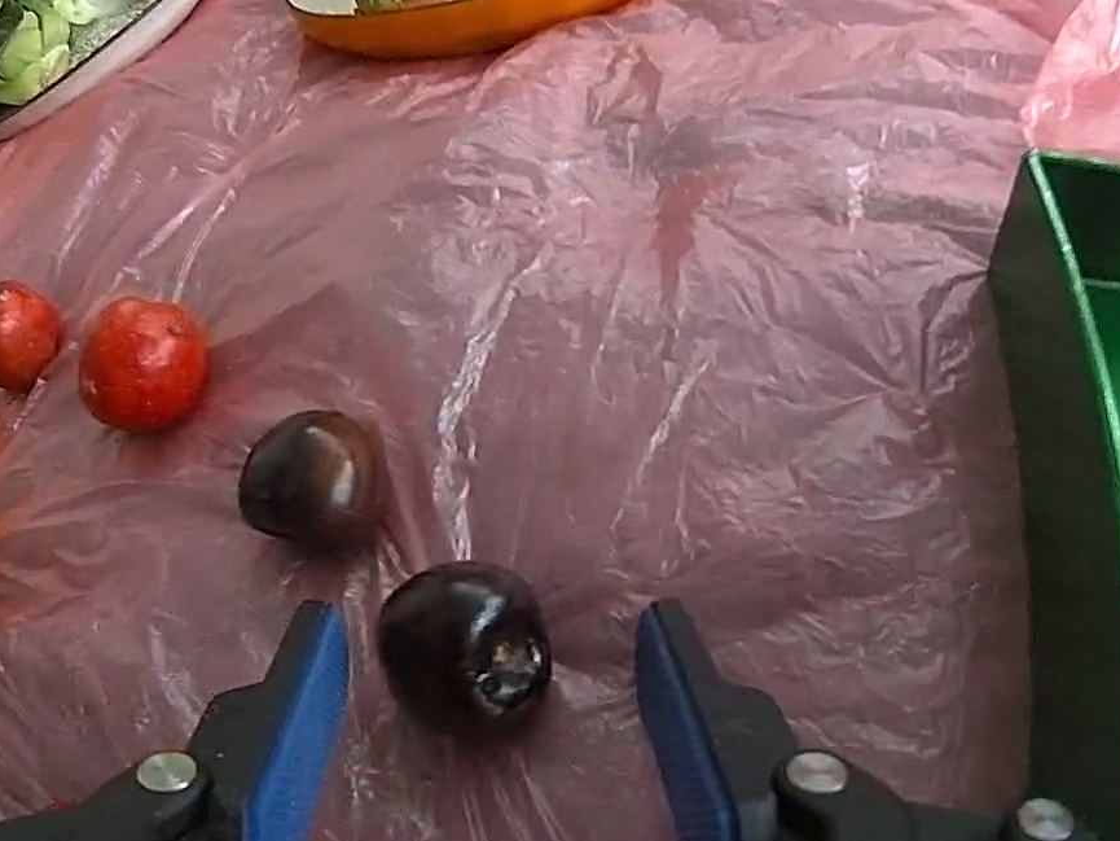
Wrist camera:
Say the depth of the green tray at <1052, 373>.
Answer: 4.4 inches.
How wide is the dark plum at <465, 643>, so I know how far to open the claw?
Answer: 1.1 inches.
Not the pixel distance, the real one: how far is the green tray at <1052, 373> from the dark plum at <465, 643>?
Answer: 4.2 inches.
